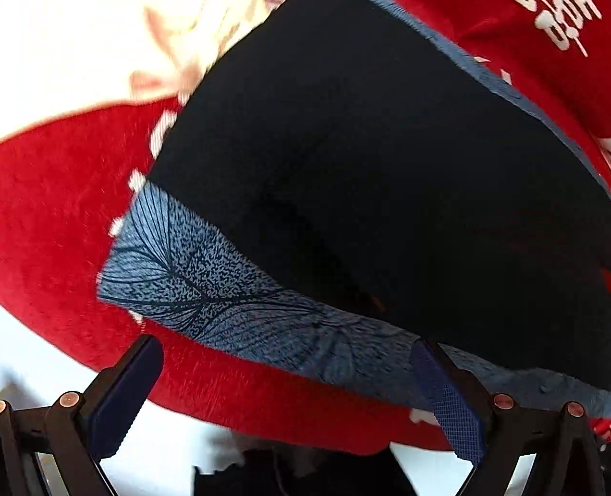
1. If I'm looking through this camera, how far away is the surface at (240, 20)?
16.2 cm
2. Give the depth of the surface at (174, 362) relative to the camera.
15.1 cm
3. i need the depth for the surface at (203, 199)
12.8 cm
4. checking depth order, the surface at (478, 397) or the surface at (524, 382) nearer the camera?
the surface at (478, 397)
5. Is the surface at (437, 34) less than 15 cm from the camera? True or false?
false
